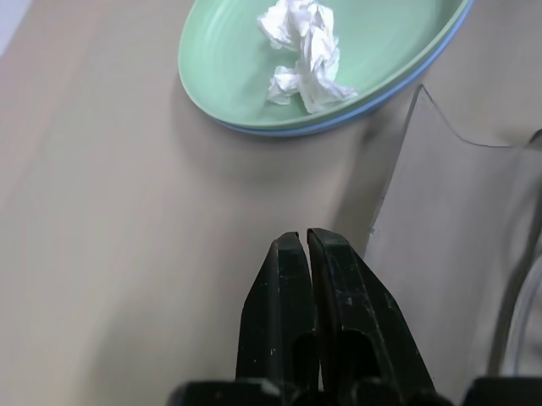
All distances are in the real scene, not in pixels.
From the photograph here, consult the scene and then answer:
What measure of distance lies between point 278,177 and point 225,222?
1.68 inches

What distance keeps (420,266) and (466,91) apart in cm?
9.4

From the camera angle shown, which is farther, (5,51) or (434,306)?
(5,51)

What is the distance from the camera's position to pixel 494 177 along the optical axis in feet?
0.492

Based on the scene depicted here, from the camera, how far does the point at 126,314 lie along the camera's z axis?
0.221 m

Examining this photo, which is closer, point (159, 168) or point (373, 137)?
point (373, 137)

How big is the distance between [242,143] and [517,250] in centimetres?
16.1

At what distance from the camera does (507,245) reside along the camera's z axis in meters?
0.140

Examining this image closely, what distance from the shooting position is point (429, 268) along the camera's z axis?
0.494ft

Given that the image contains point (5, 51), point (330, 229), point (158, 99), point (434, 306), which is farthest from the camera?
point (5, 51)

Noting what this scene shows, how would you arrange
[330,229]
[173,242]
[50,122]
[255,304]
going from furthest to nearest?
1. [50,122]
2. [173,242]
3. [330,229]
4. [255,304]

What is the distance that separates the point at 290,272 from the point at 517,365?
0.373ft

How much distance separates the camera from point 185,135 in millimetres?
249

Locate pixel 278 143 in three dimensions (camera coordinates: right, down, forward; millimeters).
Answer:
(4, -41, 211)

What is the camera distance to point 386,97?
6.48 inches

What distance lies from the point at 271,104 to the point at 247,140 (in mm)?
31

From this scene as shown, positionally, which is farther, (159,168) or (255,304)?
(159,168)

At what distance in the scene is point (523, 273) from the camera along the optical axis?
0.135 meters

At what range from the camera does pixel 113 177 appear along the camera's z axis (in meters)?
0.269

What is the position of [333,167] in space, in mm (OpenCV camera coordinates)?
(34, -23, 186)

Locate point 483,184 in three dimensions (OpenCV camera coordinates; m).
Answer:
(0.097, -0.011, 0.151)

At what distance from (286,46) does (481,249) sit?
153 millimetres

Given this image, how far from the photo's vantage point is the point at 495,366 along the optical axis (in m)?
0.131
